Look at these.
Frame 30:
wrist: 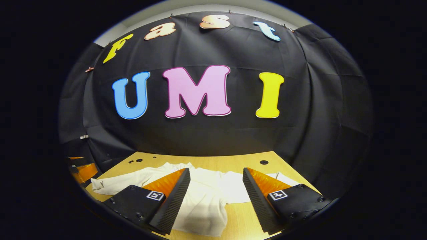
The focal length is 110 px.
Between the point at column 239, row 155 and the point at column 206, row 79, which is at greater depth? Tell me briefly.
Farther: the point at column 239, row 155
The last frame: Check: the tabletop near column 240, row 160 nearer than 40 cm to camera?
No.
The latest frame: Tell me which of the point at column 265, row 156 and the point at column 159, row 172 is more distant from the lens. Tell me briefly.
the point at column 265, row 156
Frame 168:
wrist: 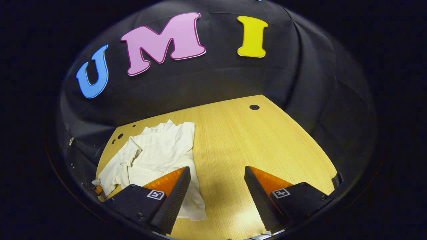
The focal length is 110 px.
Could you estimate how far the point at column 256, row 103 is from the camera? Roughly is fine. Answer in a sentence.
The depth is 57 cm.
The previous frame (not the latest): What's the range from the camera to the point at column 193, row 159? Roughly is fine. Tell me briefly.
About 62 cm.
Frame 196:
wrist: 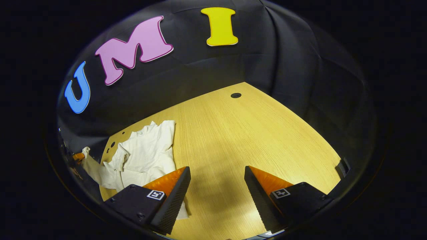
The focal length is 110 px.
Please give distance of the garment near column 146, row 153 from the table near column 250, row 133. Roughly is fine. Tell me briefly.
Around 39 cm.
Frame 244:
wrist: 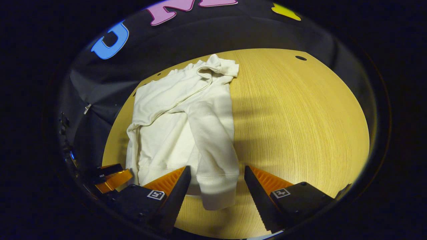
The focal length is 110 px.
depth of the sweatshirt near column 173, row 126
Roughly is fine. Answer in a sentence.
The camera is 23 cm from the sweatshirt near column 173, row 126.
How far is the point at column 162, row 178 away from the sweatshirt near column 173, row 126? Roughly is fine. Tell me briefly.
About 14 cm, straight-line.
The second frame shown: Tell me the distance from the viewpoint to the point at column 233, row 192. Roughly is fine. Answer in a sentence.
It's 23 cm away.
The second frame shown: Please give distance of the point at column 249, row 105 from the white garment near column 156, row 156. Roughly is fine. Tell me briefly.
54 cm or so.
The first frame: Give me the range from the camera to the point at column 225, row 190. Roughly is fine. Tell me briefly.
34 cm.
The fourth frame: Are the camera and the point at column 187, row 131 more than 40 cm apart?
No.
